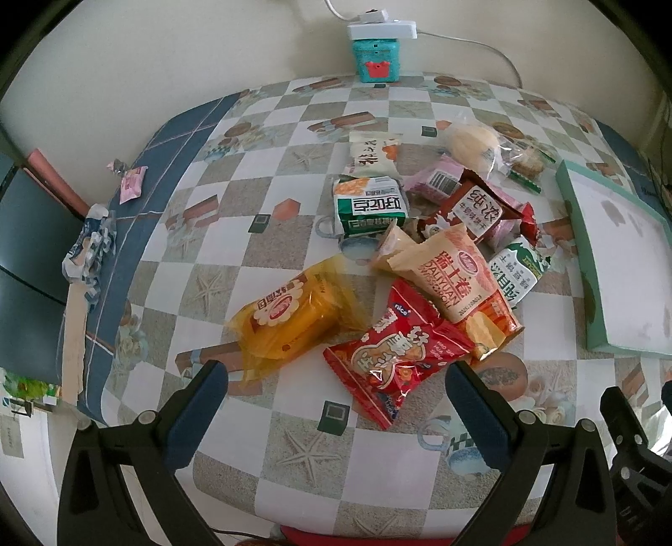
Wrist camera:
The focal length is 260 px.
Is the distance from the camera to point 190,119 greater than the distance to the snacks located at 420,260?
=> Yes.
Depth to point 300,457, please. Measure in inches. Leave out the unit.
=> 6.5
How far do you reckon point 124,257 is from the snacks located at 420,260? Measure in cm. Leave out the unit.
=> 39.9
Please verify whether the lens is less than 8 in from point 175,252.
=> No.
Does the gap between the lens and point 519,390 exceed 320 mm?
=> No.
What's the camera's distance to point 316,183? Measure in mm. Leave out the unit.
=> 267
